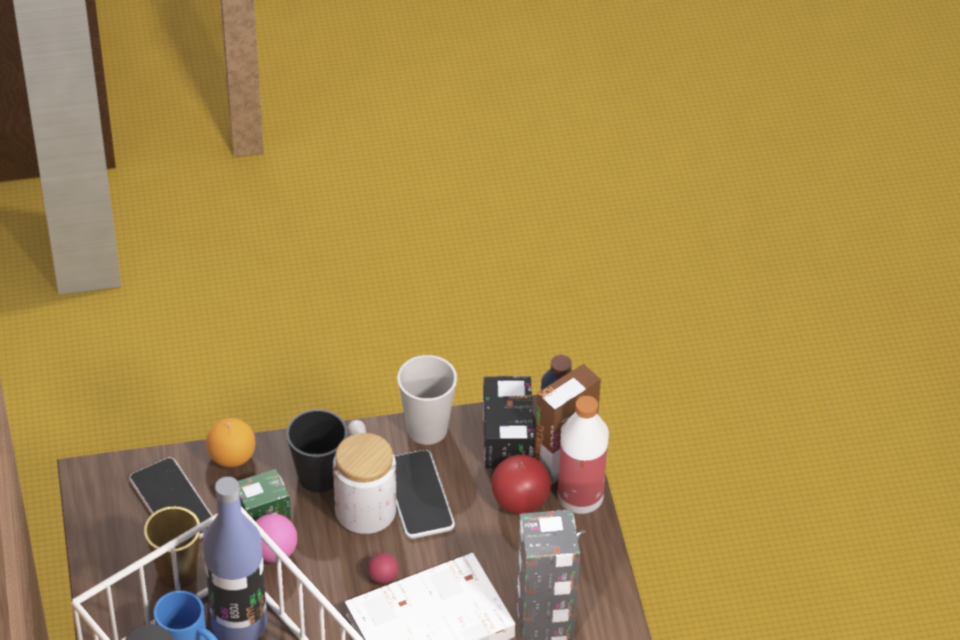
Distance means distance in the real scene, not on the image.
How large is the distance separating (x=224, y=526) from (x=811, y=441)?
6.180 feet

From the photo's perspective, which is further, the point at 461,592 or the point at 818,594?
the point at 818,594

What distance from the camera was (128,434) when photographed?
5.04m

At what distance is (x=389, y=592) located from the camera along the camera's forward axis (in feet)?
11.87

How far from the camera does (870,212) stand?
5455 millimetres

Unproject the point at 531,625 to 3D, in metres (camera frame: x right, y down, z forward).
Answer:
(0.069, 0.411, 3.572)

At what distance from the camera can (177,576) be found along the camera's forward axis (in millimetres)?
3568

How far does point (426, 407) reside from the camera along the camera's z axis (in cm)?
375.0

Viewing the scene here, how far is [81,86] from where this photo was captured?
486.7cm

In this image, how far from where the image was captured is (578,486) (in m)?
3.71

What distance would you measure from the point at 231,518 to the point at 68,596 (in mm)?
1452

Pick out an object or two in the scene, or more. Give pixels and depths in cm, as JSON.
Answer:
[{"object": "ball", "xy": [383, 568], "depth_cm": 363.5}]

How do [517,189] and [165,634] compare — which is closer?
[165,634]

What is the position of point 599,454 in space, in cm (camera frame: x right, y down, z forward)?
(16.5, 18.5, 366.2)

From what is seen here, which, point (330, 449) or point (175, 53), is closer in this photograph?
point (330, 449)

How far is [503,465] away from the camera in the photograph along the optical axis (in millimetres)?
3718

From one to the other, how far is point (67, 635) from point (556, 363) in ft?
4.56

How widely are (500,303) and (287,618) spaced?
1.75 metres
